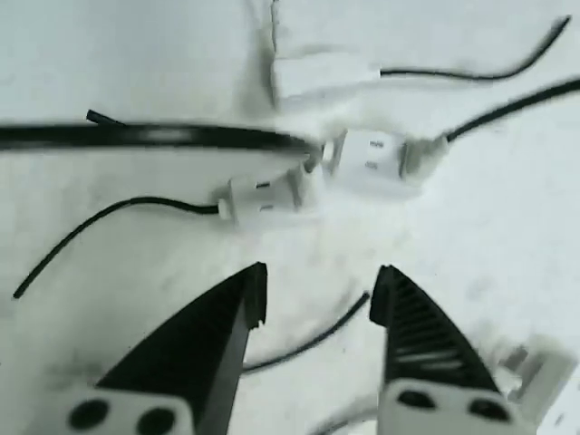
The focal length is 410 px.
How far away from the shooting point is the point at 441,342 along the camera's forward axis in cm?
9.3

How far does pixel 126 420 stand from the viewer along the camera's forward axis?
71 millimetres

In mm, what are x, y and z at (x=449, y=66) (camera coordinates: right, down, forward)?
(92, -82, 232)

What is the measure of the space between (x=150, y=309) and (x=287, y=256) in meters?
0.079

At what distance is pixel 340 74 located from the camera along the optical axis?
0.204m

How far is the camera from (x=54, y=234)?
0.232 meters

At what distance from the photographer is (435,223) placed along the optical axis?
0.220 m

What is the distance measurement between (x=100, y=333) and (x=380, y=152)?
0.571ft

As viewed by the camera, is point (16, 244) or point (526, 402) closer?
point (526, 402)

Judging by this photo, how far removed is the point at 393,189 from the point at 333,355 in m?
0.090

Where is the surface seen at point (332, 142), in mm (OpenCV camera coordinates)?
(25, -36, 215)

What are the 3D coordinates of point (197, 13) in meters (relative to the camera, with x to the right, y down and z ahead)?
(-0.052, -0.117, 0.242)

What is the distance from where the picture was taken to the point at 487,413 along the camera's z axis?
73 millimetres

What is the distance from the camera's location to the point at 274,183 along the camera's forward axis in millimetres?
207

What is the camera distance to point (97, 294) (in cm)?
22.4

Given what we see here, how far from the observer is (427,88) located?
0.756 feet

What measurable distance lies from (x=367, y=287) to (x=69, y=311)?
0.160m

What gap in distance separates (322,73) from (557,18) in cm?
14.8

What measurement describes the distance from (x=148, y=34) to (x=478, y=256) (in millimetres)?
223
